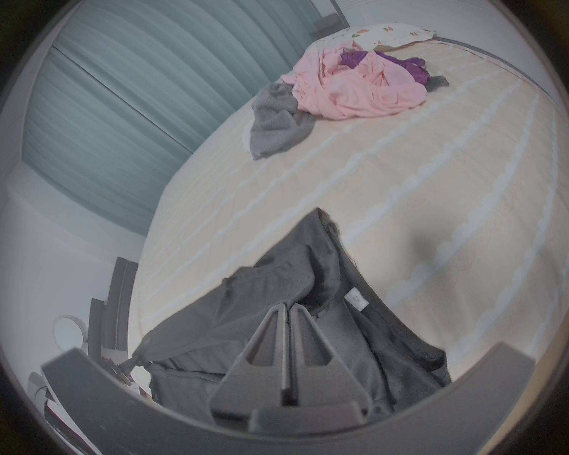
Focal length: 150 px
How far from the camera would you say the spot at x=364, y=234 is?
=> 15.0 cm.
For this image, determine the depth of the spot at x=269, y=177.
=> 28.0 cm.
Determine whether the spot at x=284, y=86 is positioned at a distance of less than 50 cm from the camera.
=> Yes.
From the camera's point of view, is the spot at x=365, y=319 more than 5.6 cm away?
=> Yes.
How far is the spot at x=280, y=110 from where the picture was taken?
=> 26.7 cm.
